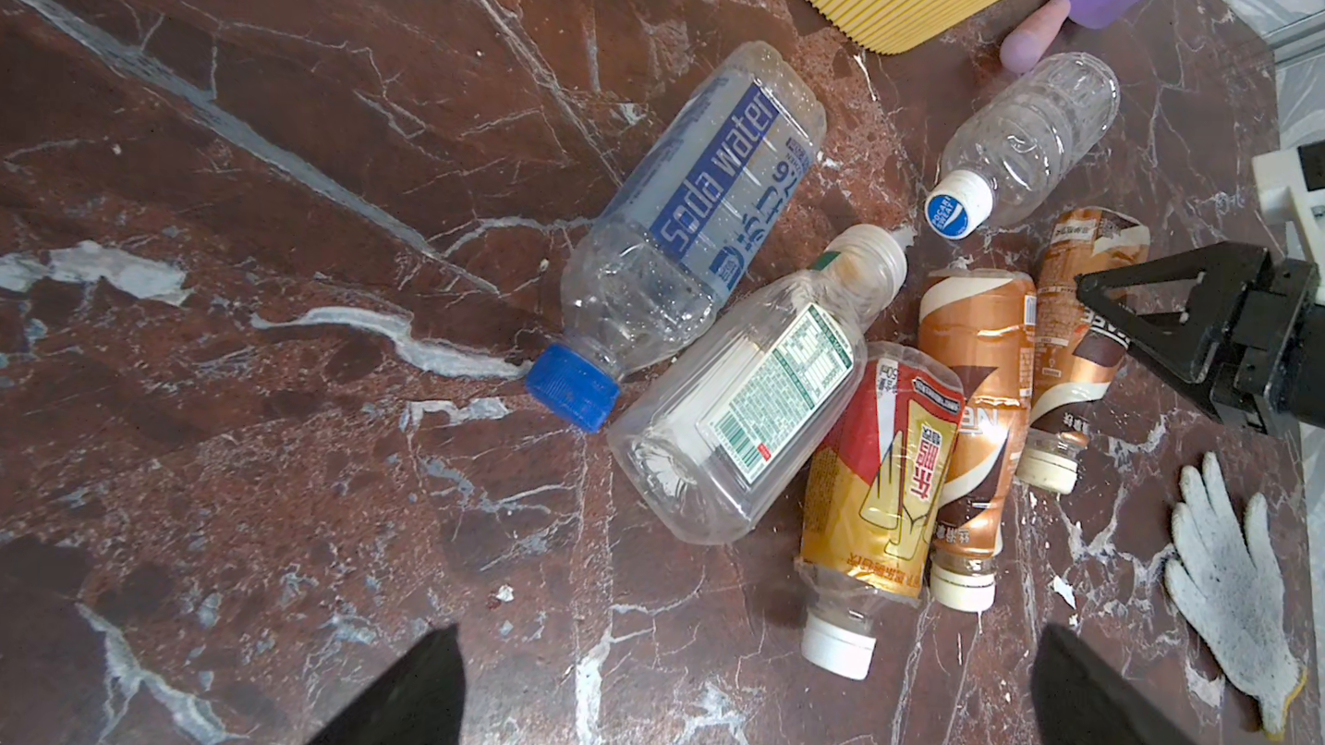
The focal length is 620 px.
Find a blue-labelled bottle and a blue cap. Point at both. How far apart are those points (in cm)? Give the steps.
Blue-labelled bottle: pixel (654, 269), depth ~ 22.6 cm
Blue cap: pixel (568, 384), depth ~ 22.0 cm
Difference in the image plane ~ 4.8 cm
Depth difference = 22.6 - 22.0 = 0.6 cm
Total distance = sqrt(difference in the image plane**2 + depth difference**2) = sqrt(4.8**2 + 0.6**2) = 4.8 cm
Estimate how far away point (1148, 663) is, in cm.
44.6
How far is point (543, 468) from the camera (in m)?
0.25
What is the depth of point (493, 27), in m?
0.26
